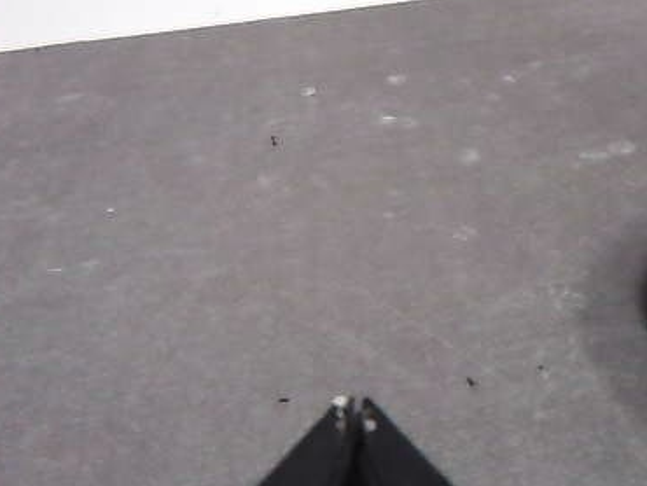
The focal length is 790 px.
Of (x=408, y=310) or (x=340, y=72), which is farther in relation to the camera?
(x=340, y=72)

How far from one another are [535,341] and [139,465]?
0.530 ft

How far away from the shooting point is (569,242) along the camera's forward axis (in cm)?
37.9

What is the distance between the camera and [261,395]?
0.311 m

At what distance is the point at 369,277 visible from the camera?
0.372 m

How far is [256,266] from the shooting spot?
391mm

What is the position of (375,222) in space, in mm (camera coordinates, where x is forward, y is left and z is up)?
(413, -27, 10)

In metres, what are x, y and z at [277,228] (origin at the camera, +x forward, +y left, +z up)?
(0.421, 0.024, 0.008)

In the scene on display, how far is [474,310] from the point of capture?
1.119 feet

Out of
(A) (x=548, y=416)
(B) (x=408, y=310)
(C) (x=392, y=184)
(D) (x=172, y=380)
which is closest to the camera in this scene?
(A) (x=548, y=416)

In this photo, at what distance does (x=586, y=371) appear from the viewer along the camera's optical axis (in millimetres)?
301

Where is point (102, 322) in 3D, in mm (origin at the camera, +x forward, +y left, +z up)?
(365, 101, -36)

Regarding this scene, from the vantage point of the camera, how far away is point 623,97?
0.515 m

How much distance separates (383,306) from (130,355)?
11.2cm

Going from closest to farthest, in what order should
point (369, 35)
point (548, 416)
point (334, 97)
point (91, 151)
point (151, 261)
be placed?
point (548, 416) < point (151, 261) < point (91, 151) < point (334, 97) < point (369, 35)

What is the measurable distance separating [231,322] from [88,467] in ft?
0.297

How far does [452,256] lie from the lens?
0.379 m

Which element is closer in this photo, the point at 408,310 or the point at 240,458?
the point at 240,458

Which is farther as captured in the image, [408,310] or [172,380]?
[408,310]

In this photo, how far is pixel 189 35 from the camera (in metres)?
0.729

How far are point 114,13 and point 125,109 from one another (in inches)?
7.50

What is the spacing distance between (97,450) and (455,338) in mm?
147

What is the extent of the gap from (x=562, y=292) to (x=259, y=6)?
49.7 centimetres
